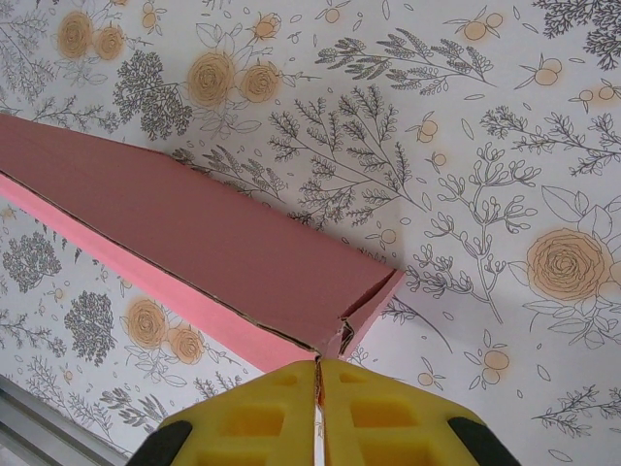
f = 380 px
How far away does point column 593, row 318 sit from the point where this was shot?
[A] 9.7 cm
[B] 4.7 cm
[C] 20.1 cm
[C]
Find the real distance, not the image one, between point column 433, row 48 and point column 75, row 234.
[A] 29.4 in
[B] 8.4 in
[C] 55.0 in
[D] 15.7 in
[B]
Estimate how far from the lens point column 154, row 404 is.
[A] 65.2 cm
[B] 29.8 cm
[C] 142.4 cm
[B]
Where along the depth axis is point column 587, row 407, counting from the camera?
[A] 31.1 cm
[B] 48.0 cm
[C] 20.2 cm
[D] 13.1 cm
[C]
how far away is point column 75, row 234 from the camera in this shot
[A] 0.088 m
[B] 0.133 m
[B]
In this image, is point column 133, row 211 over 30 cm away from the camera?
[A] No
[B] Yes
[A]
